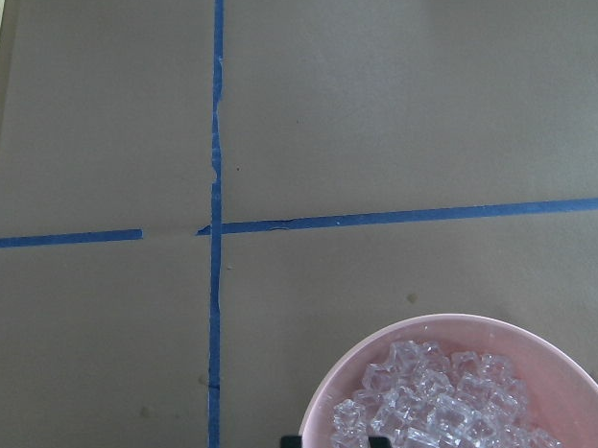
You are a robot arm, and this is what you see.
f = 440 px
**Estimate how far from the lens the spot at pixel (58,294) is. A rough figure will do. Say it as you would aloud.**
Seventeen inches

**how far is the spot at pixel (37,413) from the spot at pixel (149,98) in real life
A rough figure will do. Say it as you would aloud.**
Thirteen inches

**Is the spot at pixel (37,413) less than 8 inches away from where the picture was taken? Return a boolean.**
False

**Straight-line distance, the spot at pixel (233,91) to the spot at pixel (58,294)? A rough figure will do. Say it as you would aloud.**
Ten inches

